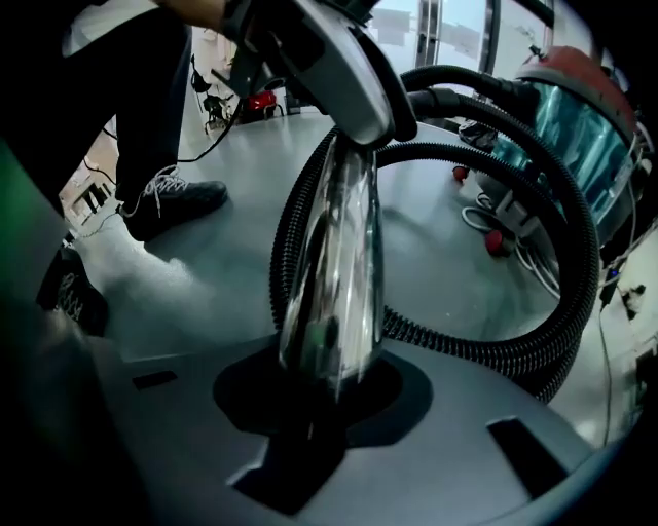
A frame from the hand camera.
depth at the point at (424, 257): 0.200 m
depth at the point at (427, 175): 0.365 m
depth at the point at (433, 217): 0.252 m
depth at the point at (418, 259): 0.198 m
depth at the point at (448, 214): 0.260 m
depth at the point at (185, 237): 0.241 m
